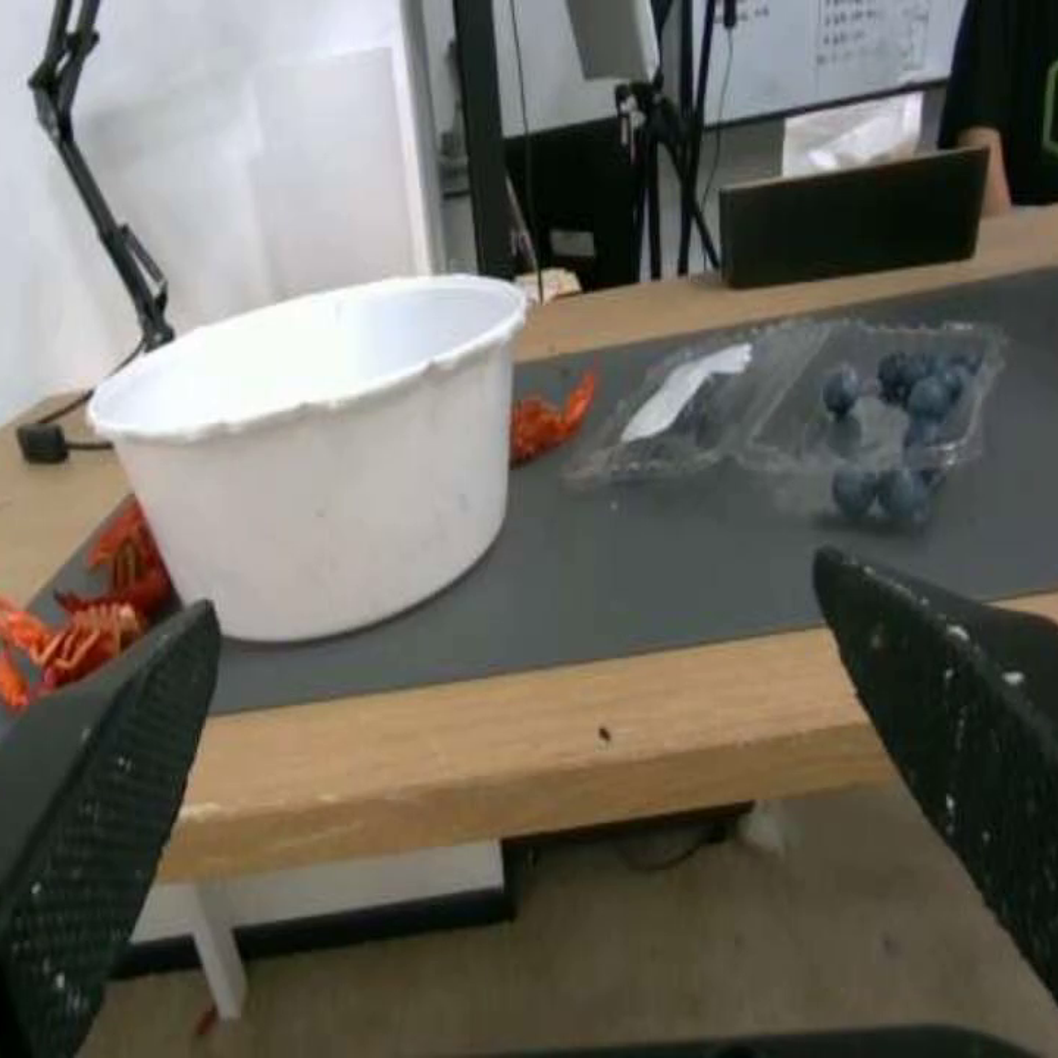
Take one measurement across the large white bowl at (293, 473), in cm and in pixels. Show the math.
Real span ≈ 17.6 cm
Endpoints: (148, 519), (510, 406)
Apparent span = √((510 − 148)² + (519 − 406)²) = 379 px
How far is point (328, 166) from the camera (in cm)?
76.8
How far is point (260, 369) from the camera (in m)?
0.47
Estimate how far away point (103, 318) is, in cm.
86.5
